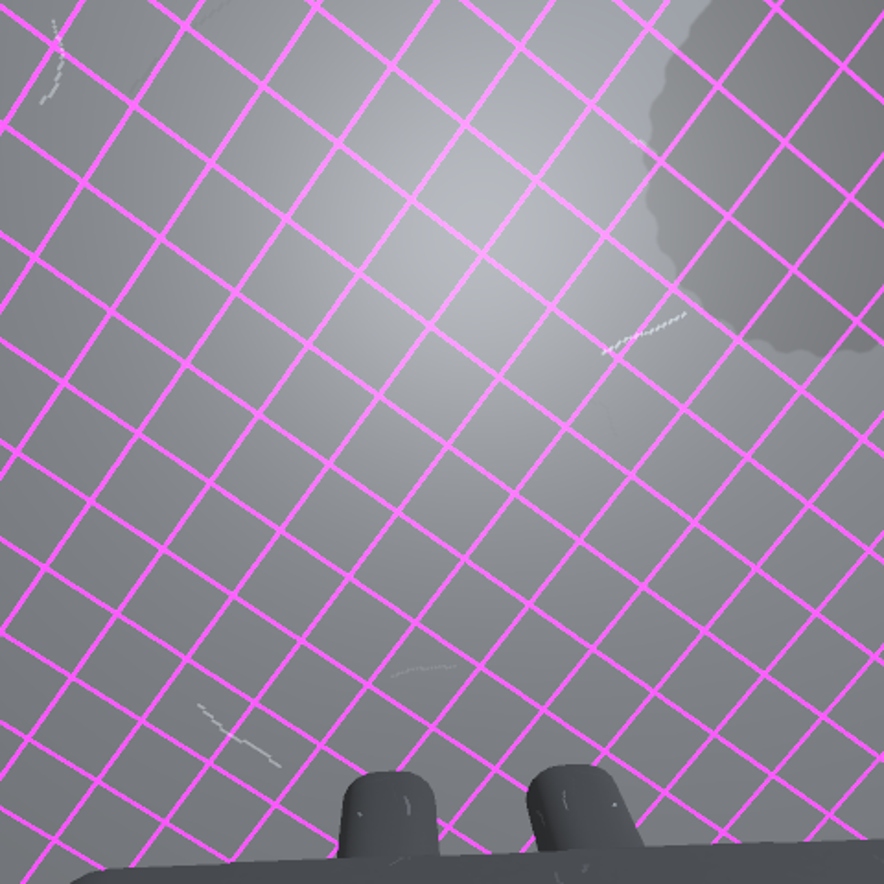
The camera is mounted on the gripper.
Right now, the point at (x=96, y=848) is 7 centimetres from the gripper tips.
